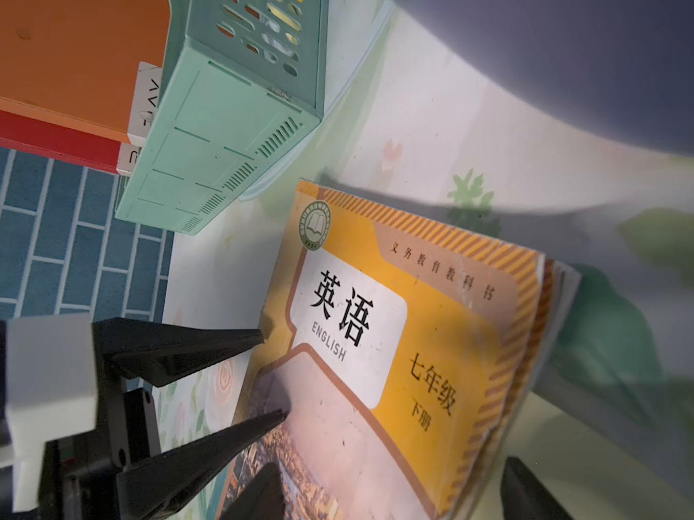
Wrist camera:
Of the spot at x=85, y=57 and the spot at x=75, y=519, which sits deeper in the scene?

spot at x=85, y=57

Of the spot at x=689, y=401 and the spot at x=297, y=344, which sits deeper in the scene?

spot at x=297, y=344

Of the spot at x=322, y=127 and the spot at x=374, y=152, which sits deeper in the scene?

spot at x=322, y=127

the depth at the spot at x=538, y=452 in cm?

10.4

